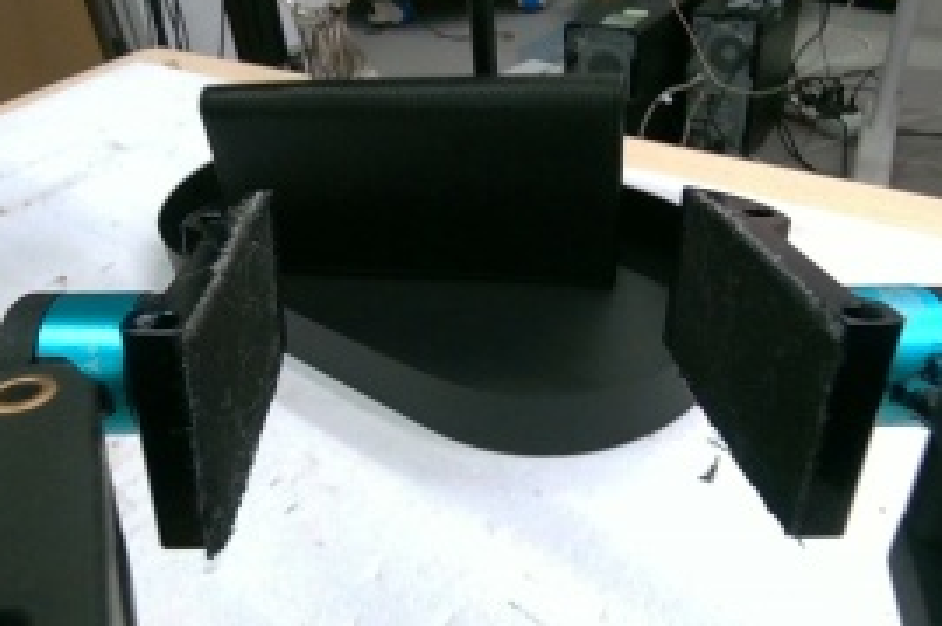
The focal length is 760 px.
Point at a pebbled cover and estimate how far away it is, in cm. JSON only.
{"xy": [439, 176], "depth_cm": 33.6}
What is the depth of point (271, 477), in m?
0.279
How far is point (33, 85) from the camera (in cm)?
189.5
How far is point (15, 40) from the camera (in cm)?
183.0
